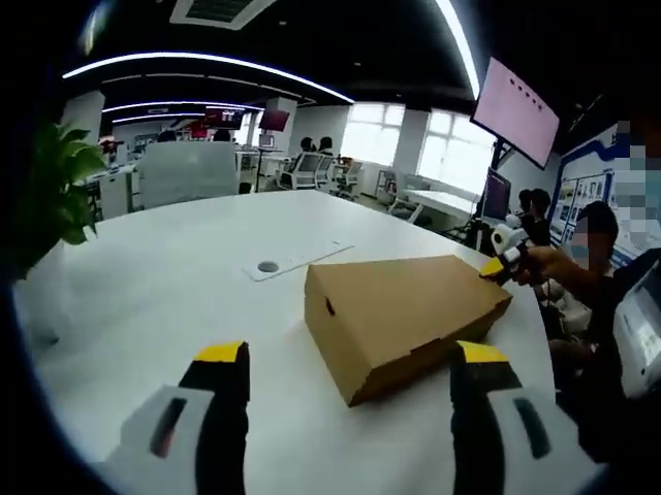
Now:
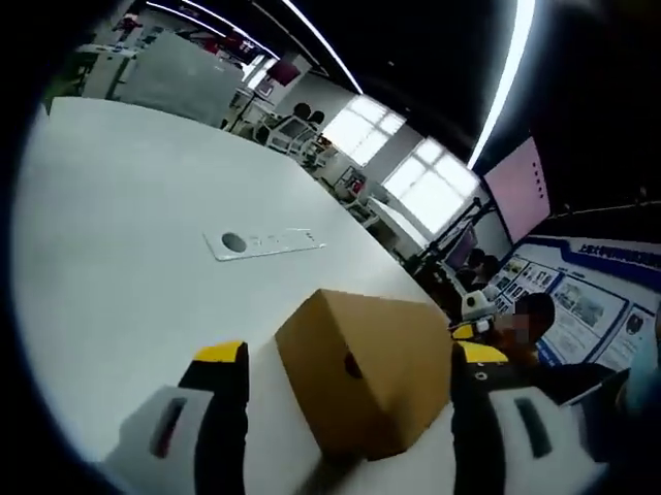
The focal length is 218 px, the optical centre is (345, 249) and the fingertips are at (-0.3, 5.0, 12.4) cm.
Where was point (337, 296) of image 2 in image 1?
[328, 266]
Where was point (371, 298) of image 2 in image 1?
[367, 263]
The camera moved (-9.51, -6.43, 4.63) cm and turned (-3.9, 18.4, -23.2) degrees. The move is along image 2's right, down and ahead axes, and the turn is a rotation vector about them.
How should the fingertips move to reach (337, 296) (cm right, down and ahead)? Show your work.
In image 1: (328, 266)
Lens distortion: small
Without the rotation = (328, 266) rotated by (3.9, -18.4, 23.2) degrees = (252, 229)
Parallax in x = 252 - 337 = -85 px
Pixels from centre = 252 - 345 = -93 px
Depth = (focal length * move right - pixels from centre * move ahead) / parallax = (218 * (-9.51) - (-93) * 4.63) / (-85) = (-2073.18 - (-430.59)) / (-85) = -1642.59 / (-85) = 19.3 cm
Right of the camera = (x - centre x) * depth / focal length = (337 - 345) * 19.3 / 218 = -0.7 cm
Down from the camera = (y - centre y) * depth / focal length = (296 - 249) * 19.3 / 218 = 4.2 cm
Offset = (right, down, depth) - fingertips = (-0.7, 4.2, 19.3) - (-0.3, 5.0, 12.4) = (-0.4, -0.8, 6.9) cm
Is that point where the fingertips would close? no
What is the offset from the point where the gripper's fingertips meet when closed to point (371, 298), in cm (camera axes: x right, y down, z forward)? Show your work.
In image 1: (367, 263)
Lens distortion: small
Without the rotation = (367, 263) rotated by (3.9, -18.4, 23.2) degrees = (294, 242)
Parallax in x = 294 - 371 = -77 px
Pixels from centre = 294 - 345 = -51 px
Depth = (focal length * move right - pixels from centre * move ahead) / parallax = (218 * (-9.51) - (-51) * 4.63) / (-77) = (-2073.18 - (-236.13)) / (-77) = -1837.05 / (-77) = 23.9 cm
Right of the camera ~ 2.9 cm
Down from the camera ~ 5.5 cm
Offset = (right, down, depth) - fingertips = (2.9, 5.5, 23.9) - (-0.3, 5.0, 12.4) = (3.2, 0.5, 11.5) cm
Is that point where the fingertips would close? no
